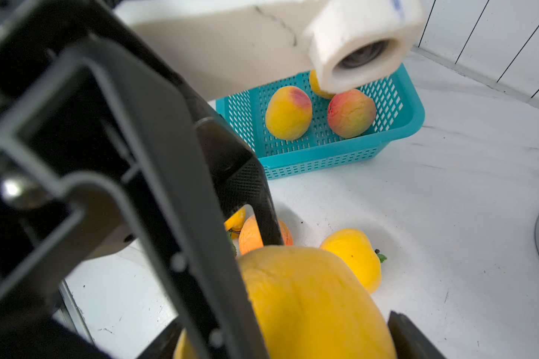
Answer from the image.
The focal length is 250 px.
If air were blown at the pink-orange peach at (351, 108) from the photo's middle outward, which way would the pink-orange peach be pushed, left or right? Answer: right
In a left-right flipped copy of this image, is the pink-orange peach to the right or left of the gripper? Answer: left
